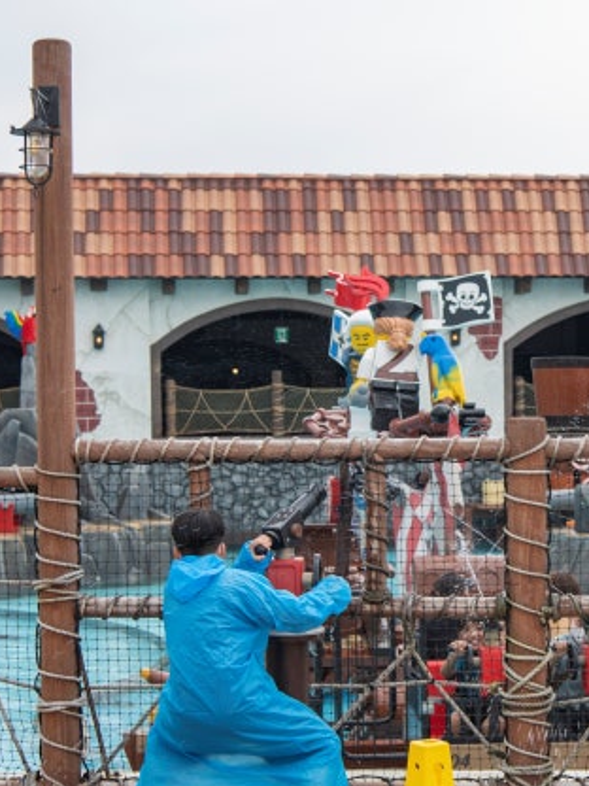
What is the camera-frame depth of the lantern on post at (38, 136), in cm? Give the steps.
Edges: (35, 87), (35, 187)
True size across the view ≈ 37.5 cm
Size in pixels = 187 - 87 = 100 px
Focal length ≈ 1540 px
Depth = focal length × true size / size in pixels = 1540 × 37.5 / 100 = 577.5 cm
